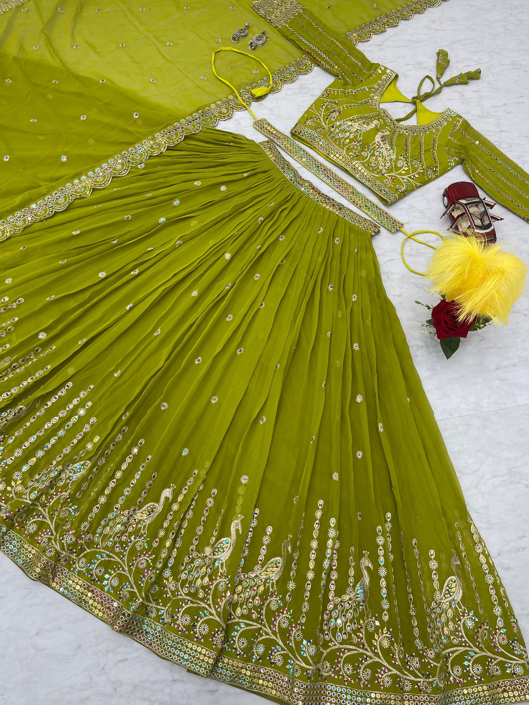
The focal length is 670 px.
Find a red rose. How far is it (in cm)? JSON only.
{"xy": [449, 321], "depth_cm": 149.5}
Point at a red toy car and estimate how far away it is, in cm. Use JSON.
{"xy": [469, 212], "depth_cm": 164.4}
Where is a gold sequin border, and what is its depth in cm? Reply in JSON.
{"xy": [328, 175], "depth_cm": 175.0}
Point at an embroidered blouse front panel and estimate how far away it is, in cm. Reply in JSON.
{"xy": [375, 137], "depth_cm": 177.1}
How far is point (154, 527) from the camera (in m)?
1.28
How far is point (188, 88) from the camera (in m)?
1.81
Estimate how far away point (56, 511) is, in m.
1.27
